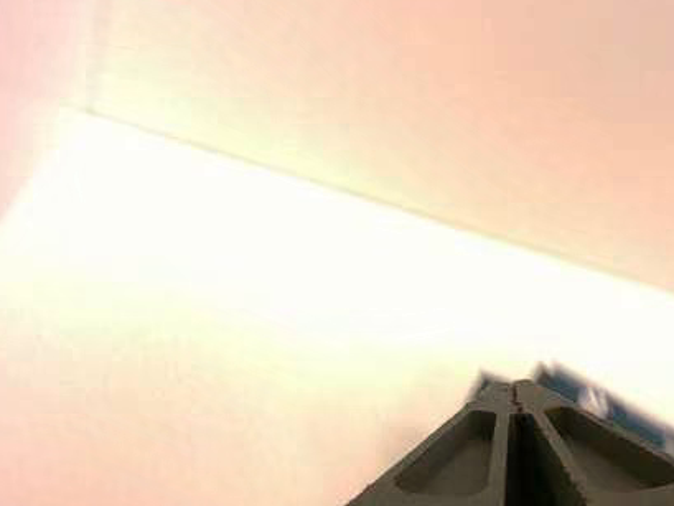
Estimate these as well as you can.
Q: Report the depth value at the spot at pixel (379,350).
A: 61.6 centimeters
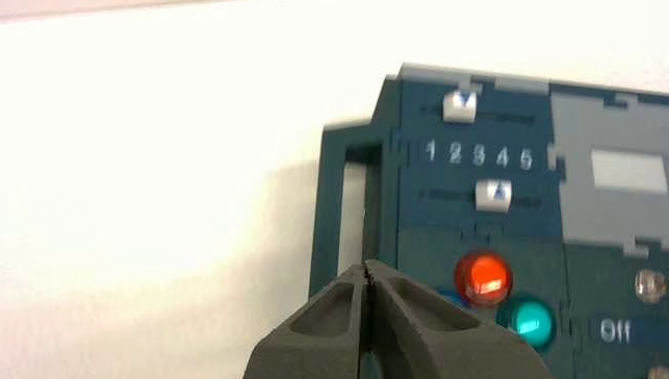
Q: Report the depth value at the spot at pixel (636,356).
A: 24.7 centimeters
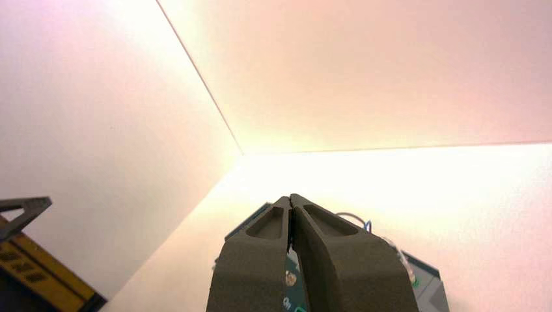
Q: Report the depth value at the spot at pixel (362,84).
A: 64.3 centimeters
